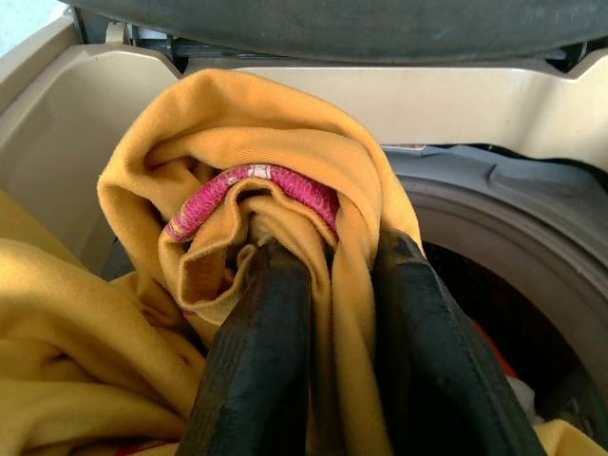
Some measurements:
Which is nearer in depth, the spot at pixel (76,81) or the spot at pixel (218,168)? Answer in a sentence.
Answer: The spot at pixel (218,168) is closer.
Which is closer: the spot at pixel (588,51), the yellow garment seen at (284,153)? Answer in a sentence.
Answer: That would be the yellow garment seen at (284,153).
Which of the spot at pixel (342,273) or the spot at pixel (208,178) is the shorter distance from the camera? Answer in a sentence.
Answer: Pretty sure it's the spot at pixel (342,273).
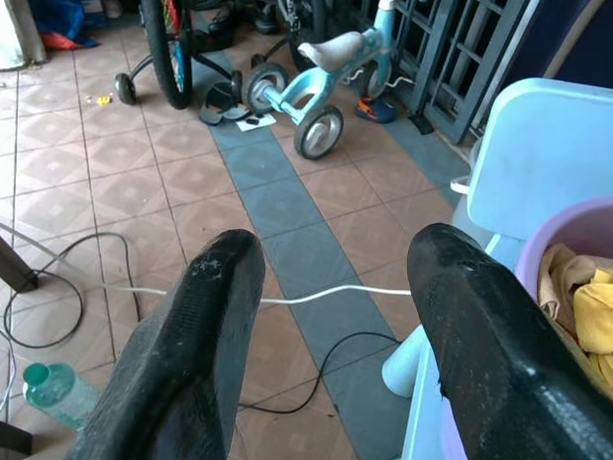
Which of the spot at pixel (153,249) or the spot at pixel (569,30) is the shorter distance from the camera? Answer in a sentence.
Answer: Pretty sure it's the spot at pixel (153,249).
